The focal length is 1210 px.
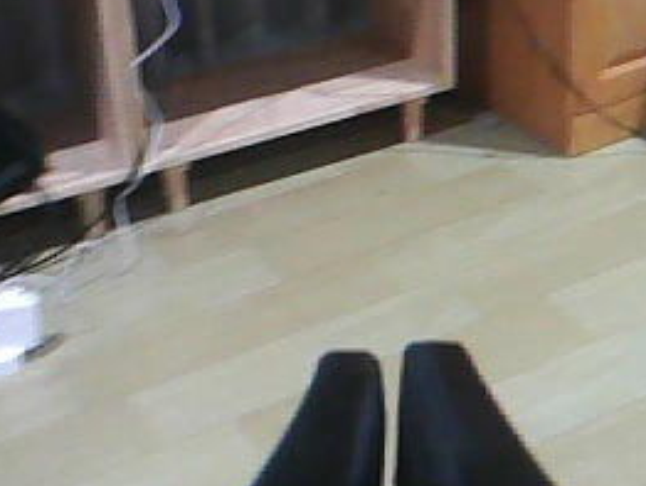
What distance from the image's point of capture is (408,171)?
2098 millimetres

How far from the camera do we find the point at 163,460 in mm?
1513

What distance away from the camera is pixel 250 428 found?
1.551 m

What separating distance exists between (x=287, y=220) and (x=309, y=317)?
27.1 cm

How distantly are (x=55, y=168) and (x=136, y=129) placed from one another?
0.141 m

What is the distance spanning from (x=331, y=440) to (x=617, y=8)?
6.564 feet

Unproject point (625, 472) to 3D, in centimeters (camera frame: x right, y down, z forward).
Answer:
(35.1, 26.5, 143.7)

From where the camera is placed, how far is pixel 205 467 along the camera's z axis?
59.00 inches

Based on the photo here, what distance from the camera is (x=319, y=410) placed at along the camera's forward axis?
104 mm

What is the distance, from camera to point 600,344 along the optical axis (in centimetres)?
164.6

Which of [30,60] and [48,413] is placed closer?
[48,413]

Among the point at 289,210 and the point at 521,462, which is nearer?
the point at 521,462

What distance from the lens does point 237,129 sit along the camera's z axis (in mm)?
2015

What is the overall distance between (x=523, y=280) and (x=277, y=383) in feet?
1.349

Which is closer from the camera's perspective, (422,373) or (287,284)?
(422,373)

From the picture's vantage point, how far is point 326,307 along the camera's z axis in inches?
69.52

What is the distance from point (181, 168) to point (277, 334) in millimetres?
411

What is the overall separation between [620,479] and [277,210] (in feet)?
2.572

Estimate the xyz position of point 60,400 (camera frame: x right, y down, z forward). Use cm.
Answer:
(-33.7, 20.1, 162.8)

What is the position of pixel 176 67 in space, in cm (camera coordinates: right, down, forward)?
(-27.2, -32.4, 225.7)

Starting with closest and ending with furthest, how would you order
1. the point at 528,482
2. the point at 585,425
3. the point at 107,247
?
the point at 528,482
the point at 585,425
the point at 107,247

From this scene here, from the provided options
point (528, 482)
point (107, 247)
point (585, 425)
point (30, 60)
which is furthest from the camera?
point (30, 60)

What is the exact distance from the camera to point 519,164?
209.1 cm
